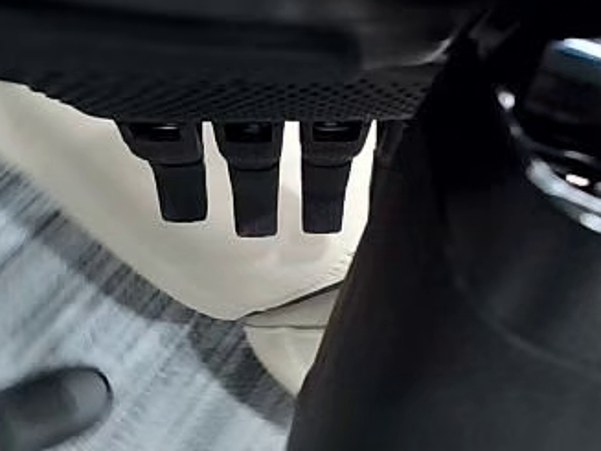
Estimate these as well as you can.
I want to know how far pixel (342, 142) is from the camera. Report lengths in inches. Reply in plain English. Pixel (342, 142) lies at roughly 5.5 inches from the camera.
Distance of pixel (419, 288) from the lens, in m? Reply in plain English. From the viewpoint of this photo, pixel (419, 288) is 0.063 meters away.
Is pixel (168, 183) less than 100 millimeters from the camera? No
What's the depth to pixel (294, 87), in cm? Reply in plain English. From the lens, pixel (294, 87) is about 7.7 centimeters away.
